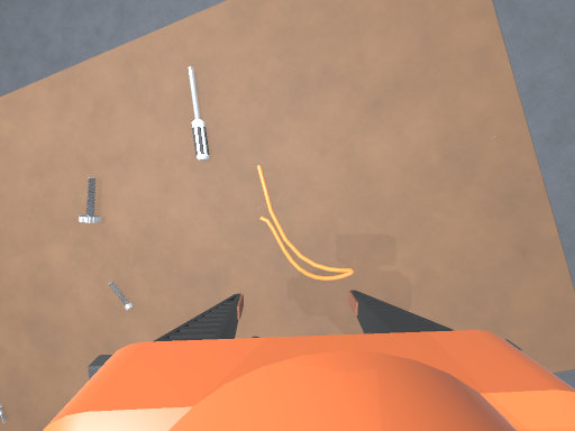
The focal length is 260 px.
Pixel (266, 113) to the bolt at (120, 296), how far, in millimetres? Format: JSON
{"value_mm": 309}
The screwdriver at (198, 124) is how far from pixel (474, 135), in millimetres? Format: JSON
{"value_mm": 319}
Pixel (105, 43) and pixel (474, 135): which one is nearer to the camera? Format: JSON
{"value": "pixel (474, 135)"}
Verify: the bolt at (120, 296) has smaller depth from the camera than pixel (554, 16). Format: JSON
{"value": true}
